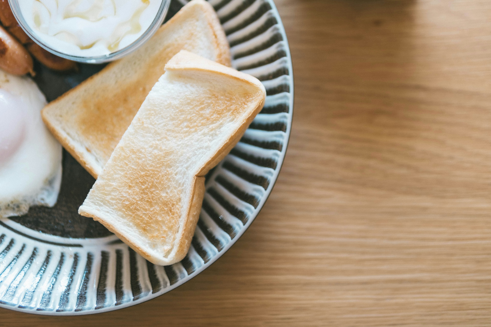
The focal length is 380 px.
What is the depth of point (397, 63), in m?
0.255
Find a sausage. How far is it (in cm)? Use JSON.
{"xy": [50, 58], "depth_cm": 23.3}
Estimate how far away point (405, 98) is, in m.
0.255
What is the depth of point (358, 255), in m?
0.252
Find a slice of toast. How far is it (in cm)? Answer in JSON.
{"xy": [173, 155], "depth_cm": 22.0}
